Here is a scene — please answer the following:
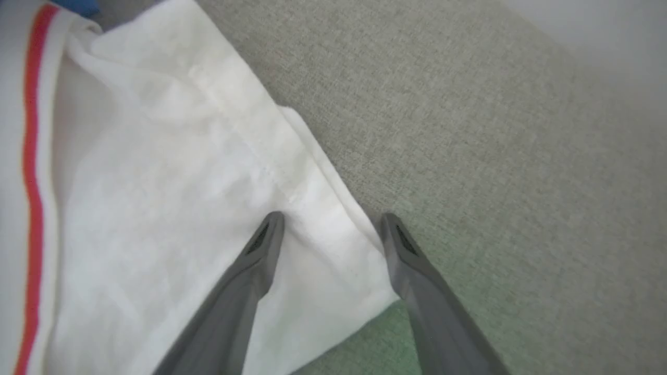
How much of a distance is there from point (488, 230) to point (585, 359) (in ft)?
0.23

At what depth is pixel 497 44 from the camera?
114 mm

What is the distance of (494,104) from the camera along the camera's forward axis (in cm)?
10.9

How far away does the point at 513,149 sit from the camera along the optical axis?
0.11 m

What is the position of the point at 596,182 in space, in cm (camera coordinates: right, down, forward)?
(12.0, -0.2, 11.1)

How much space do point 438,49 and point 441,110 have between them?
2.8cm

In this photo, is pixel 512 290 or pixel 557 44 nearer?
pixel 512 290

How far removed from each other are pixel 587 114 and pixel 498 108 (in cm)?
5.0

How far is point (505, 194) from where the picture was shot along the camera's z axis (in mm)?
103

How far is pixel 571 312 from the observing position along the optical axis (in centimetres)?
10.1

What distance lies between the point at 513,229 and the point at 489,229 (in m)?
0.01

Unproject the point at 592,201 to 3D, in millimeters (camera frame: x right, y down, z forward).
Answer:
(116, 6, 109)

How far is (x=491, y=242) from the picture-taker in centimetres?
9.9

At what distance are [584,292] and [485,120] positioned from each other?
8.4 centimetres

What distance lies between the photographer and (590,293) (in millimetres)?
103

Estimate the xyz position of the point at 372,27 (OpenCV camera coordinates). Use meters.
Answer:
(0.018, -0.068, 0.108)

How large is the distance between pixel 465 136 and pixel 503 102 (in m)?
0.03

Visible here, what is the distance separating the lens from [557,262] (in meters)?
0.10

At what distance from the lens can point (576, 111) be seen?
0.12 metres
